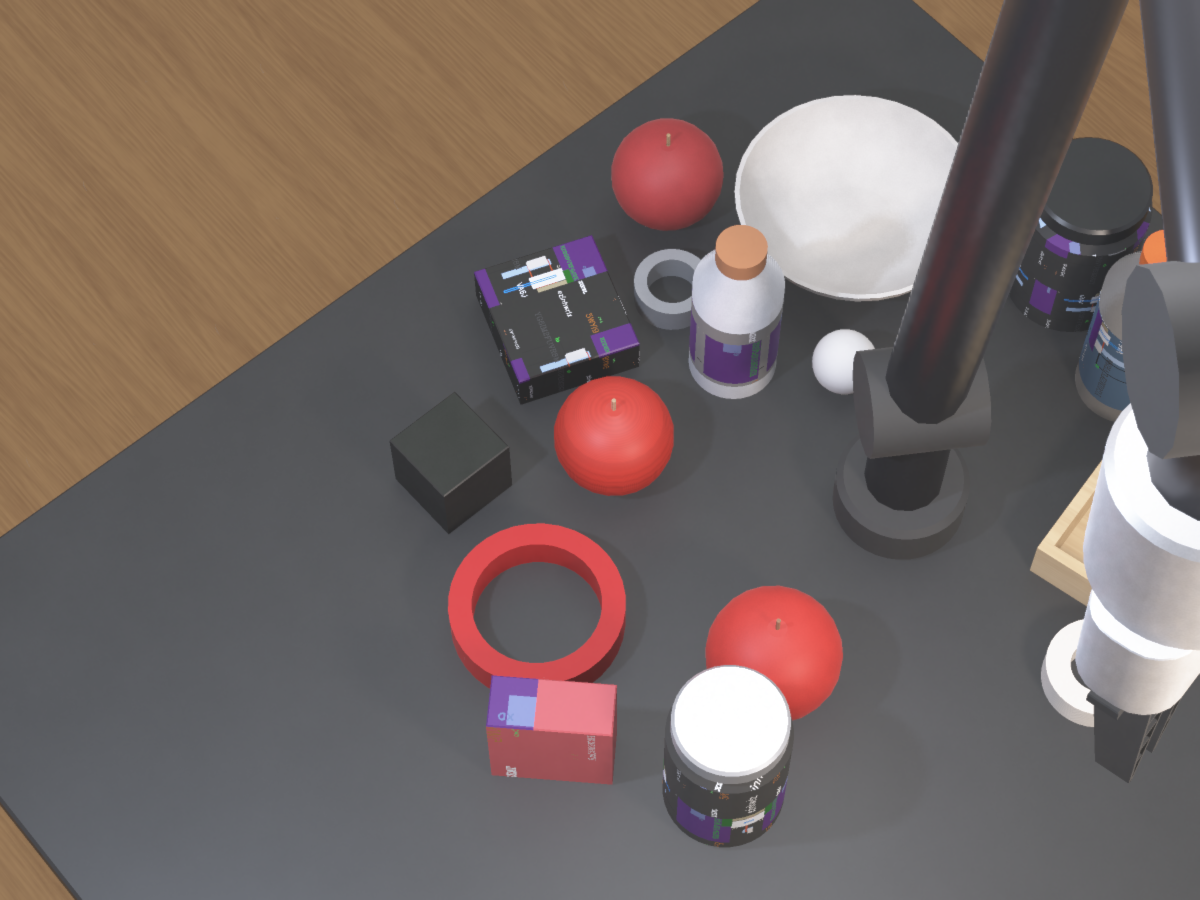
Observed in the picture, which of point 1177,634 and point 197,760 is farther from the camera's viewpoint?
point 197,760

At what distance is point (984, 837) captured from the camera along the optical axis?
4.650 ft

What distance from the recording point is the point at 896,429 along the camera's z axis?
137.8 cm

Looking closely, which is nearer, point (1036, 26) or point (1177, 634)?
point (1177, 634)

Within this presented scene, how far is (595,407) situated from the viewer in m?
1.476

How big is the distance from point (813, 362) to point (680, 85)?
24.0 cm

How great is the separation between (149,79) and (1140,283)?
1.860 metres

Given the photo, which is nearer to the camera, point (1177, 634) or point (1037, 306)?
point (1177, 634)

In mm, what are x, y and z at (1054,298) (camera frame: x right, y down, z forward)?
(278, -93, 1538)

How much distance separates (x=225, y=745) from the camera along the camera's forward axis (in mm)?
1446

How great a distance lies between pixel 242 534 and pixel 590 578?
0.212 m

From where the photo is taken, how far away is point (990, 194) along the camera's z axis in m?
1.117

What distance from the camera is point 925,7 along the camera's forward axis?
254.1 cm

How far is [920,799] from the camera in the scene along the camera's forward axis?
1428 millimetres

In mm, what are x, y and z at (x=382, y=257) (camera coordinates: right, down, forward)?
(-207, -184, 2402)

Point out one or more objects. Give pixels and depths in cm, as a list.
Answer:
- block (451, 462): 147.5 cm
- jar (727, 756): 132.3 cm

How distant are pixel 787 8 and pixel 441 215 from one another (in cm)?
78.4

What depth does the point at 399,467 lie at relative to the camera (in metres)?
1.503
